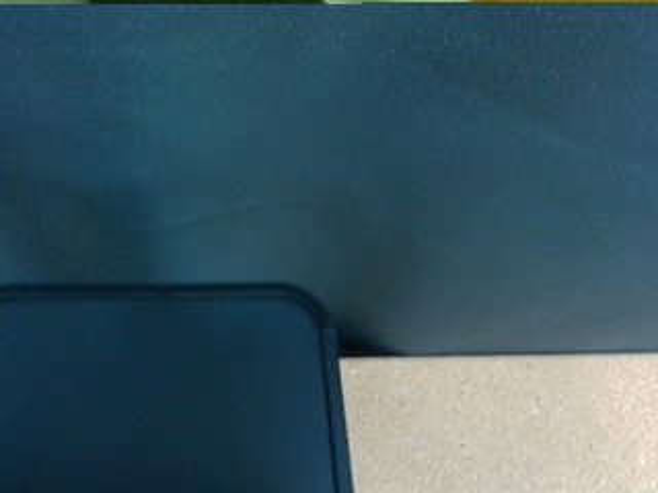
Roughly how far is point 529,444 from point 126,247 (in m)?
0.37

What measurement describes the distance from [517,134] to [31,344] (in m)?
0.21

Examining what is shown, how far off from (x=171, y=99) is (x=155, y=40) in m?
0.03

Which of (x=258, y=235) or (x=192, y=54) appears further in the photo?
(x=258, y=235)

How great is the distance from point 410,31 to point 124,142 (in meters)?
0.14

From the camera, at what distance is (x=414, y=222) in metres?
0.36

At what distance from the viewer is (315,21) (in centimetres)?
24.5

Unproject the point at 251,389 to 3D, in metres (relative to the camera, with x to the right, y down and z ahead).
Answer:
(-0.027, 0.044, 0.192)

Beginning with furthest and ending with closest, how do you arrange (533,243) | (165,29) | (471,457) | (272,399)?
(471,457) → (533,243) → (165,29) → (272,399)

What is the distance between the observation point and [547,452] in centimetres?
53.0

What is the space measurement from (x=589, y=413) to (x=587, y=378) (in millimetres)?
33

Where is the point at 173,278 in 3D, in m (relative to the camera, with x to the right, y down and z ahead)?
(-0.109, 0.021, 0.414)

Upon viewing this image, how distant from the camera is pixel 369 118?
0.29 metres

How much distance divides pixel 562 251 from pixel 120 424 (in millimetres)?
265

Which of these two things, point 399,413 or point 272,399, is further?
point 399,413

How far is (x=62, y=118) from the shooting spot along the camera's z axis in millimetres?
267

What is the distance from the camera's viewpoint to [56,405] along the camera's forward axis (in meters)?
0.18

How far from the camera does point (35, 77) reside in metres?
0.25

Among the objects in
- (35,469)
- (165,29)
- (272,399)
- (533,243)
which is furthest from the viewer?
(533,243)

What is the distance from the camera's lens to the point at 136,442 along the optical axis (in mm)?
177

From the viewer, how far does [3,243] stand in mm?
353

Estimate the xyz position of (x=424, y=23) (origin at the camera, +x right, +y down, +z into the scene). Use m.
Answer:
(0.033, -0.085, 0.243)
